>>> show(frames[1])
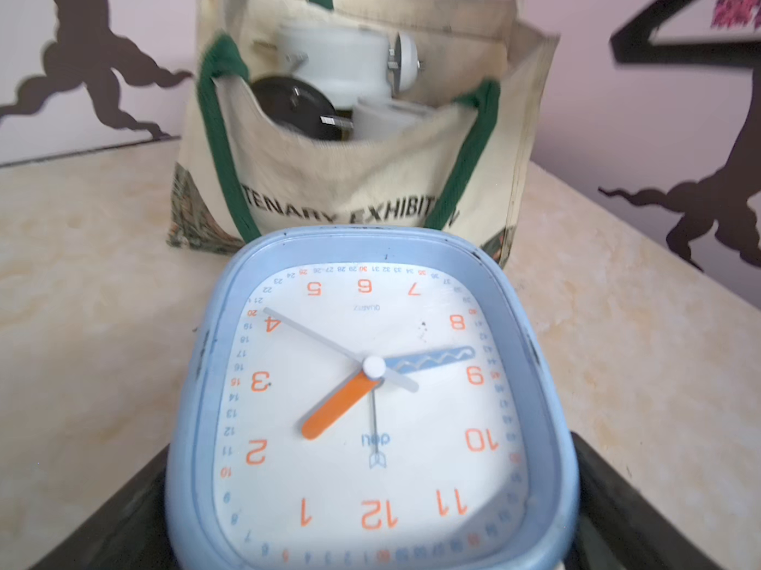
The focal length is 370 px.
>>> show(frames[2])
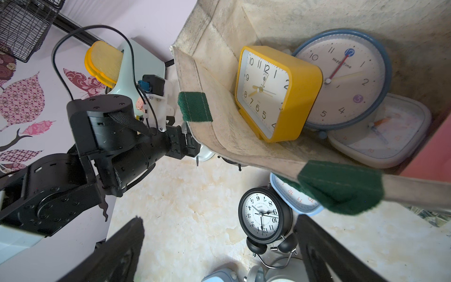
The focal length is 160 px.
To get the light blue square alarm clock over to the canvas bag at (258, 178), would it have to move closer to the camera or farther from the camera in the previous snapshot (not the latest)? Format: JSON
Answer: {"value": "farther"}
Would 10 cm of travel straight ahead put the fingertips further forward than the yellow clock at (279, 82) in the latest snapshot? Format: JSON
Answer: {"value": false}
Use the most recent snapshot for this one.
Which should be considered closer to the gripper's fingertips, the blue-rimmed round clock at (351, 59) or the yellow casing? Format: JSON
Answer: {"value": "yellow casing"}
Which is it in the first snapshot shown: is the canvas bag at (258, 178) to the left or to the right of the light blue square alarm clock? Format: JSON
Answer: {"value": "left"}
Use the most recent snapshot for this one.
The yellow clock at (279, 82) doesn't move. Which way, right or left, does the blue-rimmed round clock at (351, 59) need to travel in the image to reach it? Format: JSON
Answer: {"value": "left"}
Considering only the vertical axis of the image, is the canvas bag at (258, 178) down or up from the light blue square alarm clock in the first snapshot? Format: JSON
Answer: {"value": "up"}
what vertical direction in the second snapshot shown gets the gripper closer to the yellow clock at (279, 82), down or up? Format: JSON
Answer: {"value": "up"}
